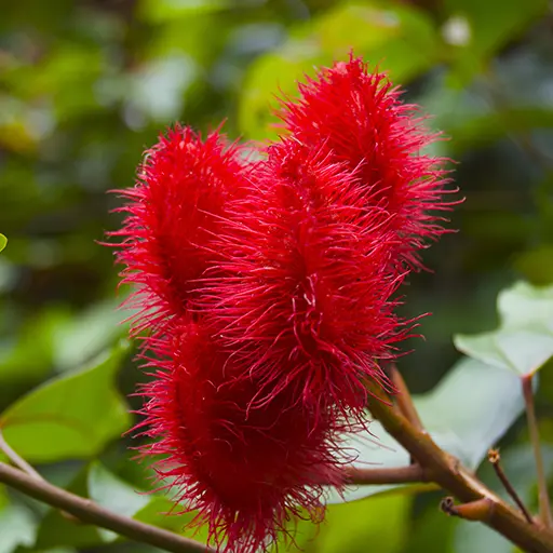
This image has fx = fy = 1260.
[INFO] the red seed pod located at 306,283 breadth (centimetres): 3.3
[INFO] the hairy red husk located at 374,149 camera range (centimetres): 21.5
